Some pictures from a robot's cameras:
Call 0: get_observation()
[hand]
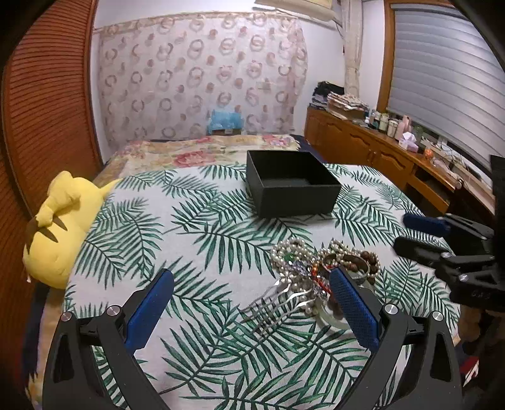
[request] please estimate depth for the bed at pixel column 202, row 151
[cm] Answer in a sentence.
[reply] From the viewpoint of this photo, the bed at pixel column 202, row 151 is 119.8 cm away.
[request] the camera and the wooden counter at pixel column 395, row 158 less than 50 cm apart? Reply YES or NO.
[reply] NO
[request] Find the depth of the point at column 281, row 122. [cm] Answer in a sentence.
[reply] Measured from the camera, the point at column 281, row 122 is 205.9 cm away.
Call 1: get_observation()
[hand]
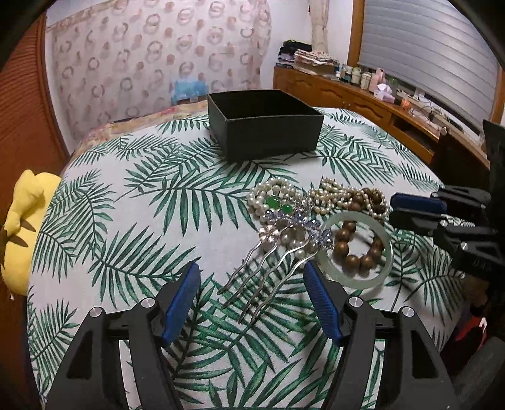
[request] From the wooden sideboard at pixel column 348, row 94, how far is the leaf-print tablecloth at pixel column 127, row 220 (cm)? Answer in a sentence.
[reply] Going straight from the wooden sideboard at pixel column 348, row 94 to the leaf-print tablecloth at pixel column 127, row 220 covers 158.7 cm.
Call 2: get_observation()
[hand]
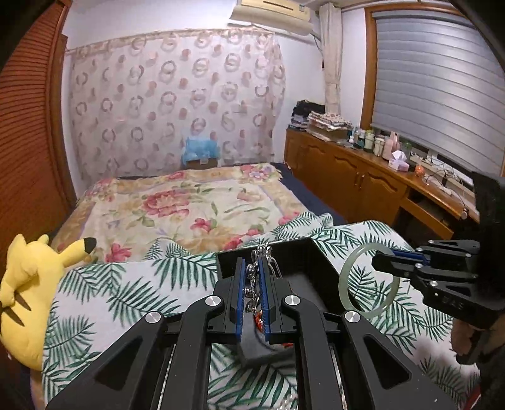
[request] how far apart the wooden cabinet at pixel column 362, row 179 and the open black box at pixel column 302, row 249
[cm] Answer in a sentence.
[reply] Measured point to point, the wooden cabinet at pixel column 362, row 179 and the open black box at pixel column 302, row 249 are 128.9 cm apart.
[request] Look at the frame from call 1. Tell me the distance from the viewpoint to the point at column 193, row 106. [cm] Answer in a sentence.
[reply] The point at column 193, row 106 sits 118.1 cm from the camera.
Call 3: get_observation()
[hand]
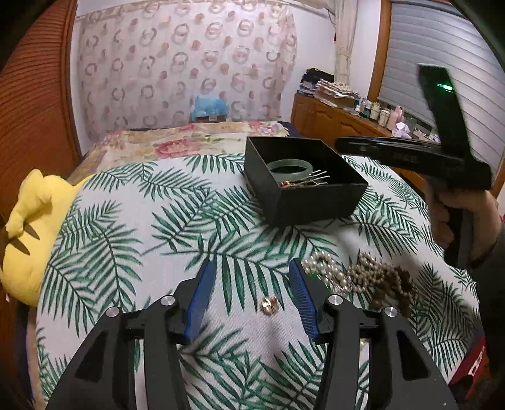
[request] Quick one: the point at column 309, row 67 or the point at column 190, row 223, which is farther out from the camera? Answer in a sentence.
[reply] Looking at the point at column 190, row 223 and the point at column 309, row 67, the one further back is the point at column 309, row 67.
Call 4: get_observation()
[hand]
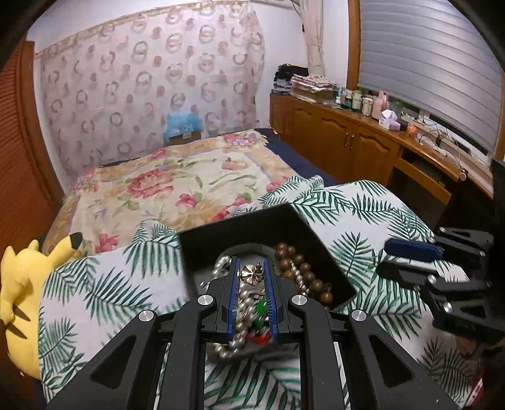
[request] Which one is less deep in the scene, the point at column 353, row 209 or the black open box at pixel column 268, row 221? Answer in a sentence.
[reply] The point at column 353, row 209 and the black open box at pixel column 268, row 221 differ in depth, and the closer of them is the black open box at pixel column 268, row 221.
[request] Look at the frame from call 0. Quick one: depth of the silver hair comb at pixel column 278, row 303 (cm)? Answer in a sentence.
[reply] The depth of the silver hair comb at pixel column 278, row 303 is 19.0 cm.
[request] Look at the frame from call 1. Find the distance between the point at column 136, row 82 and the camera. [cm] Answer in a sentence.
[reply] From where the picture was taken, the point at column 136, row 82 is about 131.9 cm away.
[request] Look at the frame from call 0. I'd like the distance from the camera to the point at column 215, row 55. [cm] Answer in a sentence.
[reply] The distance from the camera to the point at column 215, row 55 is 145.8 cm.
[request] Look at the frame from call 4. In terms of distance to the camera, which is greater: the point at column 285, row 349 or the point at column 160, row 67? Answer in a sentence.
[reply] Out of the point at column 285, row 349 and the point at column 160, row 67, the one further from the camera is the point at column 160, row 67.
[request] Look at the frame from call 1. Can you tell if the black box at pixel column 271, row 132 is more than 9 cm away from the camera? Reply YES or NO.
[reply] YES
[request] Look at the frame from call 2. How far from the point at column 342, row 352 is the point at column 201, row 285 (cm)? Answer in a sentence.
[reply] The estimated distance from the point at column 342, row 352 to the point at column 201, row 285 is 21.8 cm.
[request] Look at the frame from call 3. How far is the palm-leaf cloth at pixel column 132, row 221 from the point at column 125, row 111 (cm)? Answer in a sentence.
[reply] Measured in 3D, the distance from the palm-leaf cloth at pixel column 132, row 221 to the point at column 125, row 111 is 198.8 cm.
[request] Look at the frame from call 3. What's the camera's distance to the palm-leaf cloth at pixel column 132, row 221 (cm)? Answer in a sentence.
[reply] Along the camera's viewing axis, the palm-leaf cloth at pixel column 132, row 221 is 20.0 cm out.
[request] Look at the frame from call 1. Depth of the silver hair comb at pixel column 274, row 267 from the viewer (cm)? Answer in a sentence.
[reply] The z-distance from the camera to the silver hair comb at pixel column 274, row 267 is 14.4 cm.
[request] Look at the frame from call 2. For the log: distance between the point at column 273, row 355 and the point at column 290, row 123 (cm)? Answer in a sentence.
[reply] The 3D distance between the point at column 273, row 355 and the point at column 290, row 123 comes to 229.1 cm.
